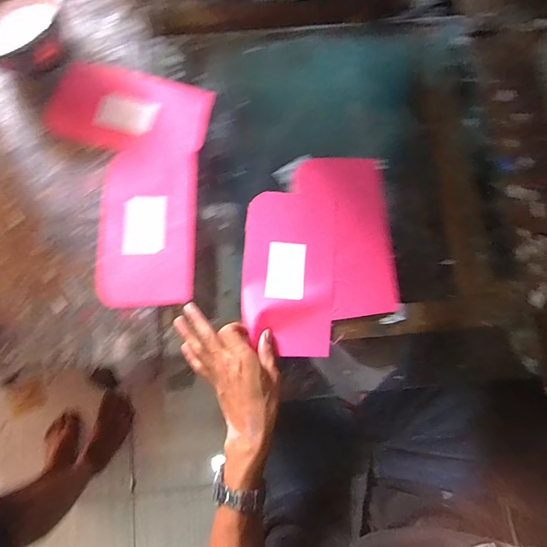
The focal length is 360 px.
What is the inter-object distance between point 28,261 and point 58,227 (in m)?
0.060

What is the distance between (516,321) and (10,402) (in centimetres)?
122.0

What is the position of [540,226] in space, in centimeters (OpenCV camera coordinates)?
(38.6, -6.8, 51.7)

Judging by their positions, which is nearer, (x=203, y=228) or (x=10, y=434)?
(x=203, y=228)

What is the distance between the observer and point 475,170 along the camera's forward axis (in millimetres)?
540

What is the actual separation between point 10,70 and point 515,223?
0.767 metres

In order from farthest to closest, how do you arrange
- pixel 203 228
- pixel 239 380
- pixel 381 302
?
1. pixel 203 228
2. pixel 381 302
3. pixel 239 380

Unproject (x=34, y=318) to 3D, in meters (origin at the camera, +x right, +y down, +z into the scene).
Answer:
(-0.320, 0.061, 0.479)

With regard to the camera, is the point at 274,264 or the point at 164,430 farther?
the point at 164,430

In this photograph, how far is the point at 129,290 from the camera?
1.614 feet

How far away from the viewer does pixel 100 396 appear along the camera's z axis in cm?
100.5

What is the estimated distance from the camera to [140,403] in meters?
1.050

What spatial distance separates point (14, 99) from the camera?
21.08 inches

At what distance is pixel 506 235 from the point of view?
0.508m

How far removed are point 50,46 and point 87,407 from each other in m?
0.866

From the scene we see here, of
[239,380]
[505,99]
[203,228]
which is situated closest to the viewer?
[239,380]

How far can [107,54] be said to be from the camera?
554 millimetres

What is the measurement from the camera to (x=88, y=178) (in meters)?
0.522

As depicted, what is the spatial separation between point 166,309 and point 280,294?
16.0 centimetres

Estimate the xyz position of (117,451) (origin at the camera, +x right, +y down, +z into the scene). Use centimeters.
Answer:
(-43.9, 50.2, 100.7)

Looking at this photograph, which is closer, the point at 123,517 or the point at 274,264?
the point at 274,264

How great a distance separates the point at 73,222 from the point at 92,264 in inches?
2.65

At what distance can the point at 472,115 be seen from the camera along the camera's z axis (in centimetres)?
55.8
